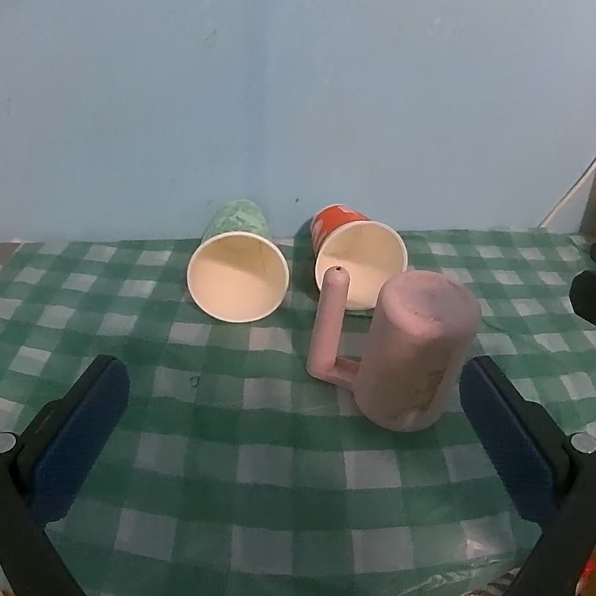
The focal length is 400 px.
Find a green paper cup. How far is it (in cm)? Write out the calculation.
Location: (238, 267)
Opposite edges: (188, 288), (275, 246)
Apparent size = √((275 - 188)² + (288 - 246)²) = 97 px
True size ≈ 8.5 cm
Distance = focal length × true size / apparent size = 400 × 8.5 / 97 = 35.1 cm
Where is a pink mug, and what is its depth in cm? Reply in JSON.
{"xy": [416, 352], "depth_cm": 21.9}
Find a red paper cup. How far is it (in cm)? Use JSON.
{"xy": [357, 254], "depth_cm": 38.4}
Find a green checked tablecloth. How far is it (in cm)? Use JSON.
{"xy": [230, 460], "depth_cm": 23.1}
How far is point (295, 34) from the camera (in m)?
0.382
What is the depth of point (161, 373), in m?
0.291
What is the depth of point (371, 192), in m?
0.483
